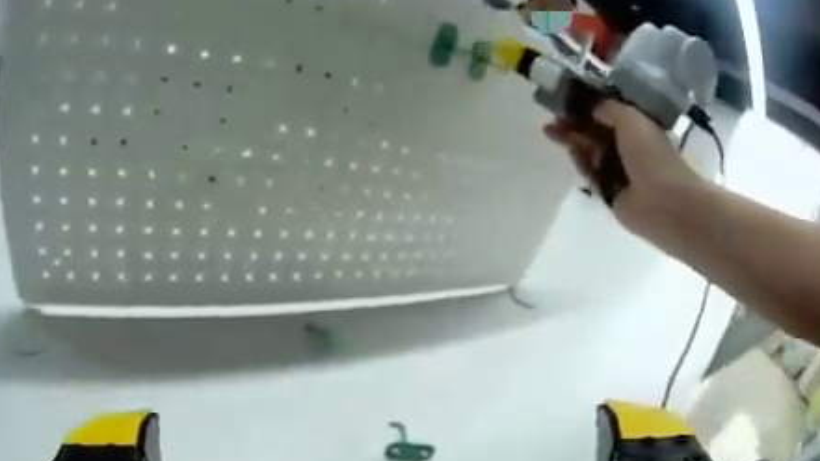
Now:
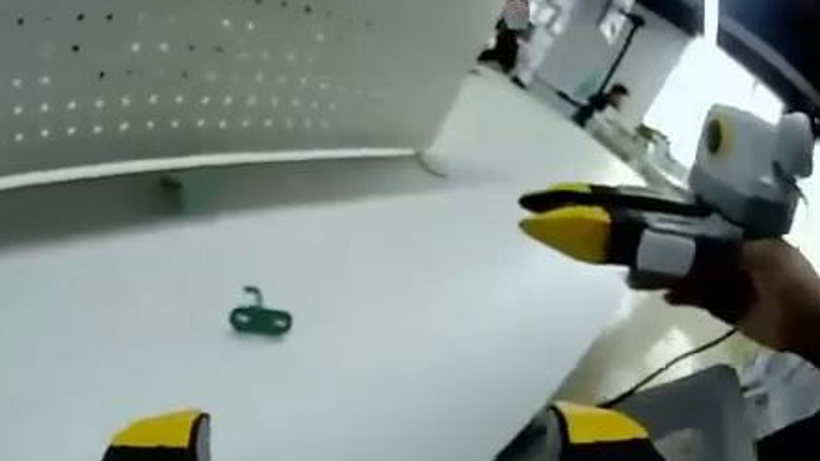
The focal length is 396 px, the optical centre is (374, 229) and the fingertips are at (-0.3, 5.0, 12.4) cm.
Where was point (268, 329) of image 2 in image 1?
[412, 460]
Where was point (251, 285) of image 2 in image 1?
[396, 421]
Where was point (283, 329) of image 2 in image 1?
[425, 459]
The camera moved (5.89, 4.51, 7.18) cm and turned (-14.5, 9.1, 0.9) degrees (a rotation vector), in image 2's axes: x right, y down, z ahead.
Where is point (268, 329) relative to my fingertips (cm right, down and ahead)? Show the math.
Match in image 1: (412, 460)
Lens distortion: too large to triangulate
Depth ≈ 26.4 cm
Right of the camera ≈ -7.4 cm
Down from the camera ≈ 7.1 cm
Offset = (right, down, depth) − fingertips = (-7.4, 7.1, 26.4) − (-0.3, 5.0, 12.4) = (-7.1, 2.1, 14.0) cm
Would the fingertips close on that exact spot? no
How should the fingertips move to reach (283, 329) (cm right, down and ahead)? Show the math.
Match in image 1: (425, 459)
Lens distortion: too large to triangulate
Depth ≈ 26.8 cm
Right of the camera ≈ -6.4 cm
Down from the camera ≈ 7.1 cm
Offset = (right, down, depth) − fingertips = (-6.4, 7.1, 26.8) − (-0.3, 5.0, 12.4) = (-6.1, 2.1, 14.4) cm
Would the fingertips close on that exact spot? no
